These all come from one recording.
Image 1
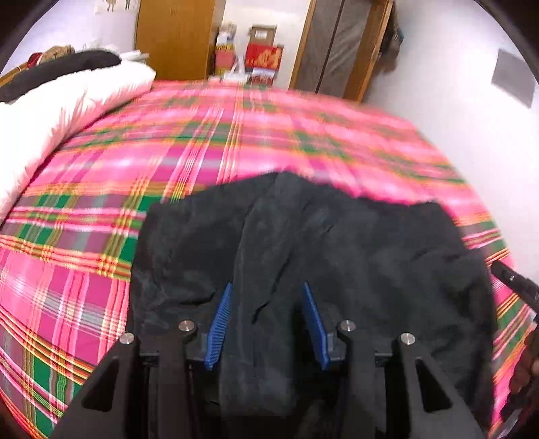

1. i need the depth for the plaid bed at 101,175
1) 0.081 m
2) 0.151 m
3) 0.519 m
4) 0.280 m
4
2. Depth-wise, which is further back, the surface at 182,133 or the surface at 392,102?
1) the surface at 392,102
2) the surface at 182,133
1
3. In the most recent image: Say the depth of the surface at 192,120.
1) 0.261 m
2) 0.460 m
2
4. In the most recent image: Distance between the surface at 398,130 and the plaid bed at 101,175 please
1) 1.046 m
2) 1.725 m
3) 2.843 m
1
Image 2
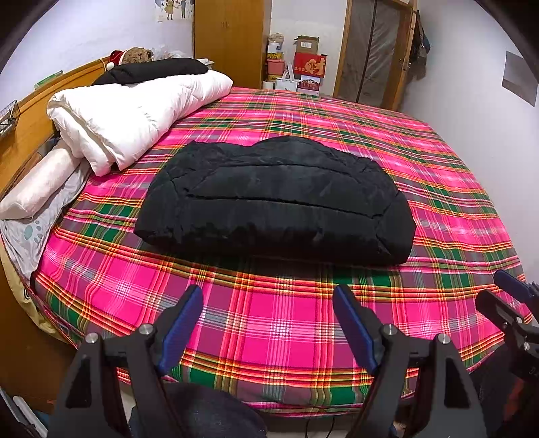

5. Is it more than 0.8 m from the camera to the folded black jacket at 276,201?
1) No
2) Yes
1
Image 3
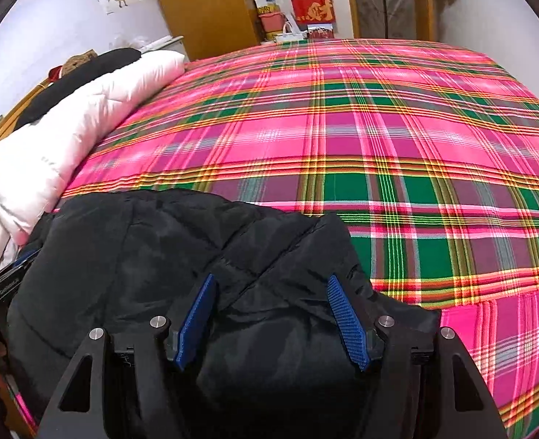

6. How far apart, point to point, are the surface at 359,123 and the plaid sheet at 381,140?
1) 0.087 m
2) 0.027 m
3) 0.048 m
3
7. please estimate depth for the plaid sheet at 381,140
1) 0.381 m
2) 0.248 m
2
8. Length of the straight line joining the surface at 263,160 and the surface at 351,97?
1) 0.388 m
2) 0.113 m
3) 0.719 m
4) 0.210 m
4
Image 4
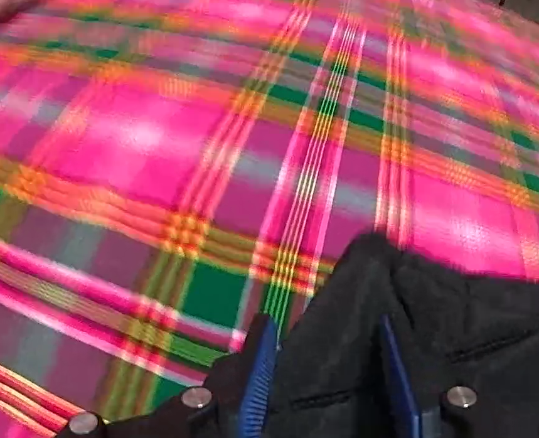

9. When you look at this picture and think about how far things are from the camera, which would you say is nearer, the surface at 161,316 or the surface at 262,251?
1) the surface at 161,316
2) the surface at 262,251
1
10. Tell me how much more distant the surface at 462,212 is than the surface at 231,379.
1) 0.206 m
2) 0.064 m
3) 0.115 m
1
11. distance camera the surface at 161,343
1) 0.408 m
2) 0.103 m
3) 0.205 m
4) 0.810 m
3
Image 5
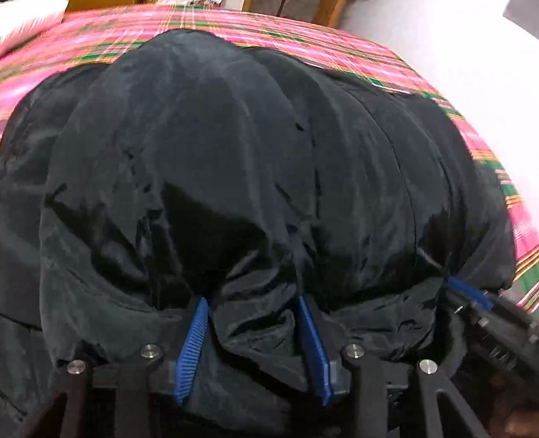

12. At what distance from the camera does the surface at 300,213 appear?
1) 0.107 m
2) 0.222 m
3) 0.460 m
1
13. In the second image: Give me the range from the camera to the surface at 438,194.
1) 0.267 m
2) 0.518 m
2
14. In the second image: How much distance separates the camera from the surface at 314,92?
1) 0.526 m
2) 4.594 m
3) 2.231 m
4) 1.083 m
3
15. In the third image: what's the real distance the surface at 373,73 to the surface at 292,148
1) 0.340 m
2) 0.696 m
1
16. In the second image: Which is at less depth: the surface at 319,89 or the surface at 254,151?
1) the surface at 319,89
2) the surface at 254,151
2
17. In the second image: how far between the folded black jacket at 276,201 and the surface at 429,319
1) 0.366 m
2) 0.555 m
1
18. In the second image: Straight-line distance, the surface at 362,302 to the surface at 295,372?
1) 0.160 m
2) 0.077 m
1
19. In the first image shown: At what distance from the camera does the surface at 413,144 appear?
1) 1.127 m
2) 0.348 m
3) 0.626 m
3
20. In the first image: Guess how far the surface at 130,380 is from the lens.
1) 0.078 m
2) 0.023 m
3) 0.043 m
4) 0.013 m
3
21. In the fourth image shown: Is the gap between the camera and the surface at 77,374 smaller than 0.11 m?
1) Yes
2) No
2
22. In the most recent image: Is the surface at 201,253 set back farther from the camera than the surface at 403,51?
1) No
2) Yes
1
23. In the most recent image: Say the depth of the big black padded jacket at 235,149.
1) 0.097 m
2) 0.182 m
1
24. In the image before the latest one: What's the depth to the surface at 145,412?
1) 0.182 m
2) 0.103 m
1
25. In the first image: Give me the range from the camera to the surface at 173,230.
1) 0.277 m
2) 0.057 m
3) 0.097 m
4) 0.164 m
4
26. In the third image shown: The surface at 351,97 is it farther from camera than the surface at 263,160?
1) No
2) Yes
2
